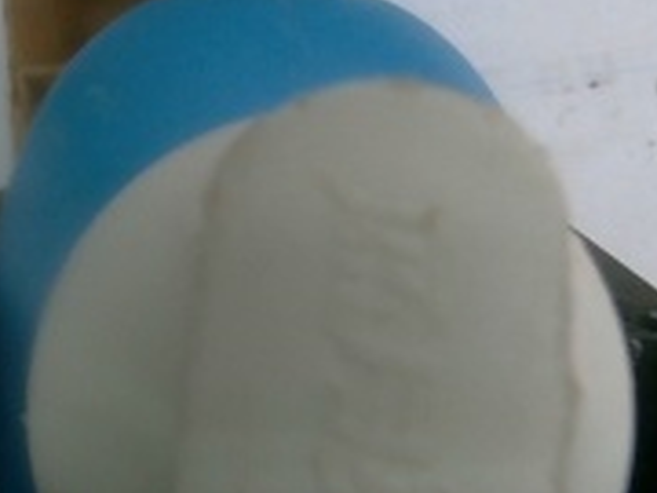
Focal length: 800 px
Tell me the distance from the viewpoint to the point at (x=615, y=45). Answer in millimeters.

419 mm

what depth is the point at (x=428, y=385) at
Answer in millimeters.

60 mm

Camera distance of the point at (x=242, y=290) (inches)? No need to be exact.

2 in

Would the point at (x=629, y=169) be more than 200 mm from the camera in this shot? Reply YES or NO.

YES

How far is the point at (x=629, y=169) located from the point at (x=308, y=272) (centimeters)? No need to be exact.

39 cm

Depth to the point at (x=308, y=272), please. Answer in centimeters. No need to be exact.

6 cm

